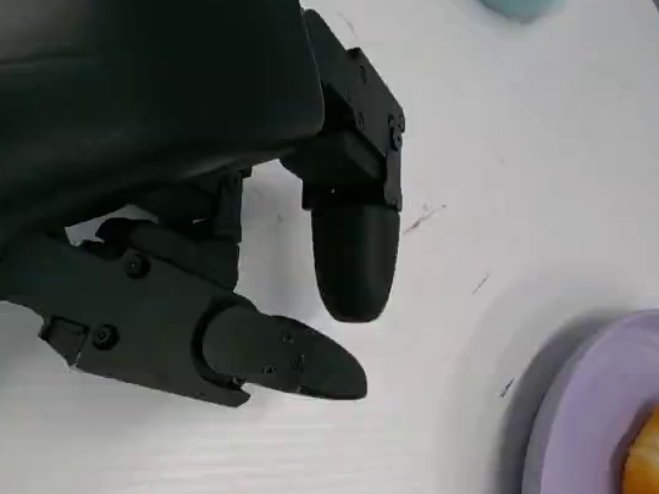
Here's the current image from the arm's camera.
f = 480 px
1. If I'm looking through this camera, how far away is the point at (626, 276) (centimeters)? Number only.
28.4
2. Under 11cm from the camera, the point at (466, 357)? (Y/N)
N
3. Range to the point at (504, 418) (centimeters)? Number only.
22.5
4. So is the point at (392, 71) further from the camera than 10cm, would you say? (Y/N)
Y
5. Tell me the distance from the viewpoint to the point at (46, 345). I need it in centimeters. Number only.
15.4
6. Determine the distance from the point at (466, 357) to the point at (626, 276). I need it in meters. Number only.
0.134
